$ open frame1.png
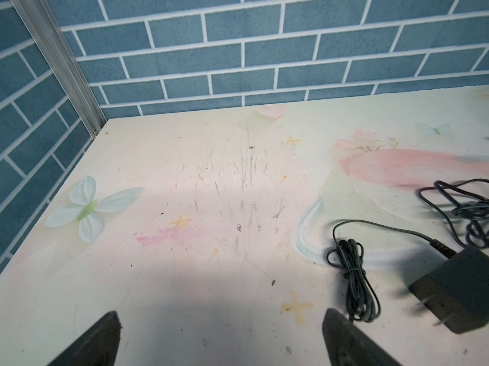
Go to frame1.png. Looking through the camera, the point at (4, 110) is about 0.25 metres away.
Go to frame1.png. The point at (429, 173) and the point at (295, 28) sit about 0.28 metres from each other.
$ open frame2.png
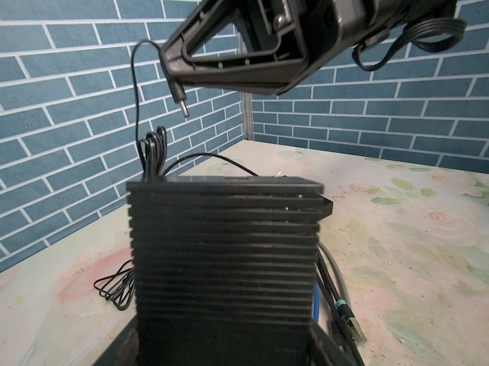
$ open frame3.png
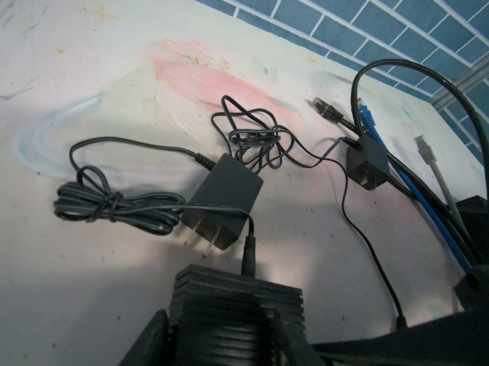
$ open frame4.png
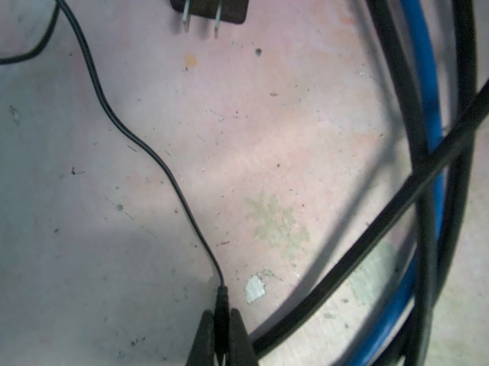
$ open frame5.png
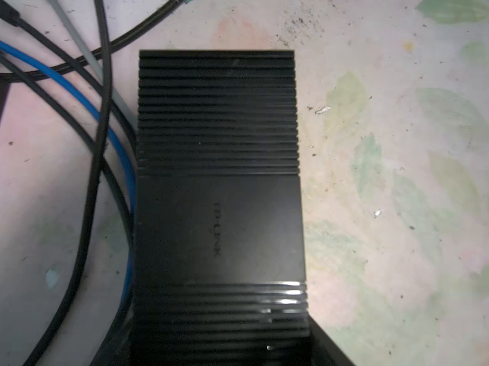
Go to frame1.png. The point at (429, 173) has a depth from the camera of 0.27 metres.
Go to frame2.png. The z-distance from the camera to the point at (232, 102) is 0.83 metres.
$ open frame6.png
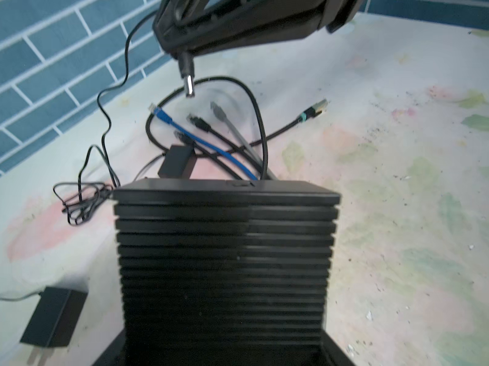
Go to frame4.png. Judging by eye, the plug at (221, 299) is 0.09 metres from the camera.
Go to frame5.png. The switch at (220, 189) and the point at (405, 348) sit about 0.16 metres from each other.
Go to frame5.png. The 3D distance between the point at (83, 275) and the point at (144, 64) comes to 0.14 metres.
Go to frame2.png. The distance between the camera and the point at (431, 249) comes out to 0.35 metres.
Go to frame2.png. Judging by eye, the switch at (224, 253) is 0.07 metres from the camera.
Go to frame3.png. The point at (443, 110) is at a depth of 0.69 metres.
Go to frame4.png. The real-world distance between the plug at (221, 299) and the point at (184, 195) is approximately 0.05 metres.
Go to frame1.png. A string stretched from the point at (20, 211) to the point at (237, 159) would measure 0.32 metres.
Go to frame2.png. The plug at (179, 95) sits 0.13 metres from the camera.
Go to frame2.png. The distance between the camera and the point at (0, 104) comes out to 0.34 metres.
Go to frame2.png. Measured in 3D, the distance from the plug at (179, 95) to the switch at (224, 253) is 0.10 metres.
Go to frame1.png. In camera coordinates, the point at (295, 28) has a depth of 0.37 metres.
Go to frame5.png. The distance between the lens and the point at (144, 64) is 0.08 metres.
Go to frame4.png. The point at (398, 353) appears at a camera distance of 0.10 metres.
